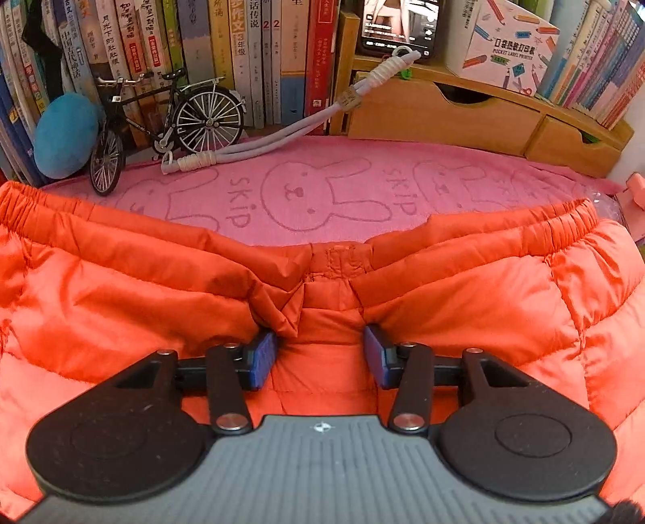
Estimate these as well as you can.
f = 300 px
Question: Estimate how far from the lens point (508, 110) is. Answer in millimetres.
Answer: I'd say 241 millimetres.

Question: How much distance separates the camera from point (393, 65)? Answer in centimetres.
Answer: 19.1 centimetres, roughly.

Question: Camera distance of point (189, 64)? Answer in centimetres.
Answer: It's 20.9 centimetres away.

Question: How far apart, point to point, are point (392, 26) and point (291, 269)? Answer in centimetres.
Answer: It's about 21.5 centimetres.

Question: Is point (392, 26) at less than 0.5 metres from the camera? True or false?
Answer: True.

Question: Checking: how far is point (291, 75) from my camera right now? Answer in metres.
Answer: 0.233 metres, roughly.

